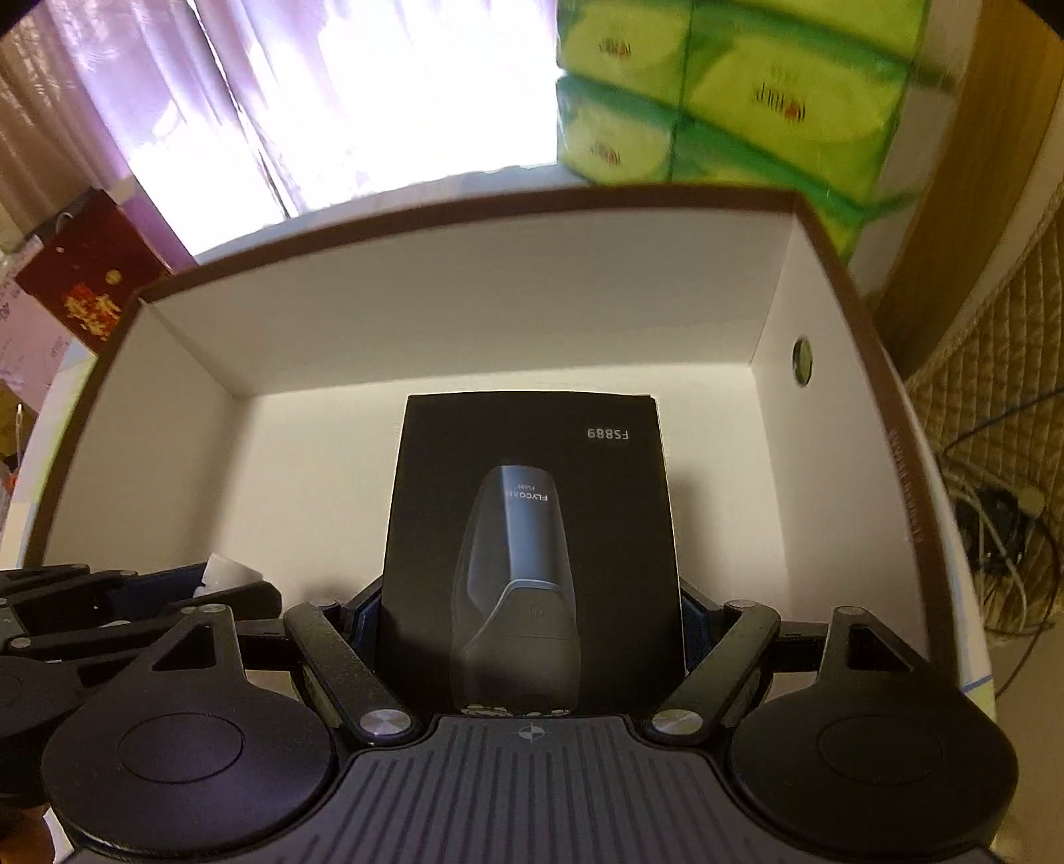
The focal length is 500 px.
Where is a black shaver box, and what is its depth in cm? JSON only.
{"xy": [530, 595], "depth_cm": 10.6}
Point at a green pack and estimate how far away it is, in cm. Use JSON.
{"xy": [630, 46], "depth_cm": 23.3}
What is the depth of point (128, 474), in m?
0.21
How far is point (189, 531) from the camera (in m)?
0.25
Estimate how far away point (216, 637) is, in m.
0.07
